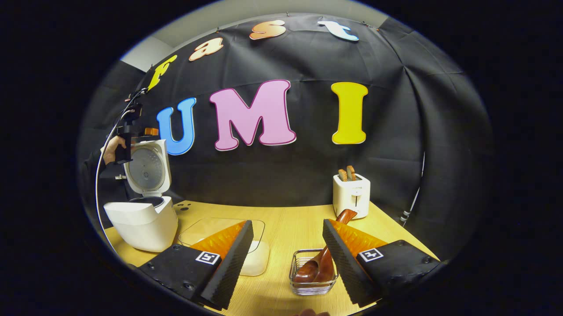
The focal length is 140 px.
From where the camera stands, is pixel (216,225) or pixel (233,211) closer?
Pixel (216,225)
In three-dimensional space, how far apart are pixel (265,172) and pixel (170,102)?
Approx. 70cm
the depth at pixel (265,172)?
Approx. 63cm
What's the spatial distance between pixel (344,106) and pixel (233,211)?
Approx. 74cm
